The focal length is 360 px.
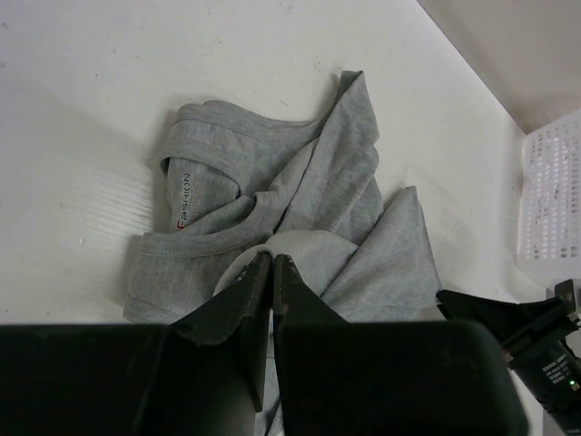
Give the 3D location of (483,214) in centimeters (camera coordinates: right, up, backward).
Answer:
(32.0, 1.3, -56.2)

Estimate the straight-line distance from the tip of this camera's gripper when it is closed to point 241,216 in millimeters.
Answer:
133

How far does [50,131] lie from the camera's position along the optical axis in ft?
0.714

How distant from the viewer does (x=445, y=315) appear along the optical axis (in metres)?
0.414

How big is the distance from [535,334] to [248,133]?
1.128ft

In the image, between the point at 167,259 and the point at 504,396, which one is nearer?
the point at 504,396

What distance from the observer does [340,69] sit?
1.258 feet

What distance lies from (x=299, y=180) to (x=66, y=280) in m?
0.194

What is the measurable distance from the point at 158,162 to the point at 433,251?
36.7cm

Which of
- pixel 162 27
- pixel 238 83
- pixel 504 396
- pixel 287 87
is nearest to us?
pixel 504 396

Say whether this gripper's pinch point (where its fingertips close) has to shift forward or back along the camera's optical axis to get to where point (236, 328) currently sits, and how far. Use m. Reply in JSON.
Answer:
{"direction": "back", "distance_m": 0.078}

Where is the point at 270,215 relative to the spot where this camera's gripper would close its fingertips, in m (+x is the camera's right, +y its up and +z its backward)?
(-0.006, 0.023, -0.143)

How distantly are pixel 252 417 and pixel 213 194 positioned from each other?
200 mm

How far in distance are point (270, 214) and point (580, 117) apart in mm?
642

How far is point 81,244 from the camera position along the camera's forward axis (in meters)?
0.223

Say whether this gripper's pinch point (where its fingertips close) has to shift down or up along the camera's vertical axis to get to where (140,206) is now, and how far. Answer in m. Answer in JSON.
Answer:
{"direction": "up", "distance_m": 0.028}

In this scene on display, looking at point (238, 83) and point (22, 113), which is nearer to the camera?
point (22, 113)

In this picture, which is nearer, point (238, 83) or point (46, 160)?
point (46, 160)

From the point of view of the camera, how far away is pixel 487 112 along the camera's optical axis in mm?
600

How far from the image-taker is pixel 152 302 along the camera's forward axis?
233 millimetres

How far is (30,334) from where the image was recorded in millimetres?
34

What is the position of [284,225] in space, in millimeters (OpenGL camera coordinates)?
(1, -2, -309)

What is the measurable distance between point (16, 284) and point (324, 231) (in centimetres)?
23.0

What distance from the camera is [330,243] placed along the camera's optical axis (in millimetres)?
326

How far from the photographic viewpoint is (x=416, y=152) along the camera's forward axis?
46.0 centimetres

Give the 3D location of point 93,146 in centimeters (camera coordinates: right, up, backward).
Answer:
(-12.6, 5.0, -23.2)

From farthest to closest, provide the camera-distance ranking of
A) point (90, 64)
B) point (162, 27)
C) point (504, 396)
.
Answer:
point (162, 27) > point (90, 64) > point (504, 396)
